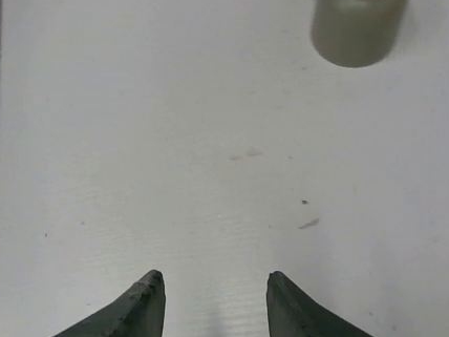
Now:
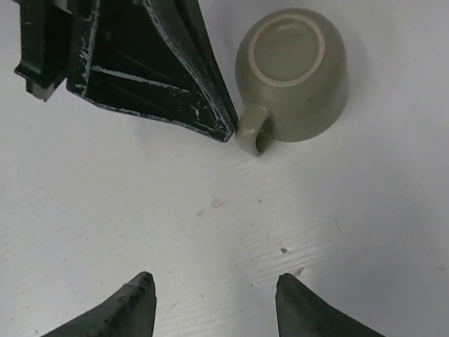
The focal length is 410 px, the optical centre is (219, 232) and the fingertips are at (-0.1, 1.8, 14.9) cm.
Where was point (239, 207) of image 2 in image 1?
[271, 160]
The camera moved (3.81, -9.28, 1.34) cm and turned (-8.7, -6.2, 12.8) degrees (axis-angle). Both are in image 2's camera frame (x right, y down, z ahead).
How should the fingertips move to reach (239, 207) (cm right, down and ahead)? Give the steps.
In image 1: (271, 160)
Lens distortion: small
Without the rotation = (271, 160) rotated by (8.7, 6.2, -12.8) degrees = (294, 76)
Parallax in y = 76 - 207 = -131 px
Pixels from centre = 76 - 232 = -156 px
Depth = (focal length * move down - pixels from centre * move ahead) / parallax = (410 * (-9.28) - (-156) * 1.34) / (-131) = (-3804.8 - (-209.04)) / (-131) = -3595.76 / (-131) = 27.4 cm
Right of the camera = (x - centre x) * depth / focal length = (239 - 219) * 27.4 / 410 = 1.3 cm
Down from the camera = (y - centre y) * depth / focal length = (207 - 232) * 27.4 / 410 = -1.7 cm
Offset = (right, down, depth) - fingertips = (1.3, -1.7, 27.4) - (-0.1, 1.8, 14.9) = (1.4, -3.5, 12.5) cm
Is that point where the fingertips would close? no
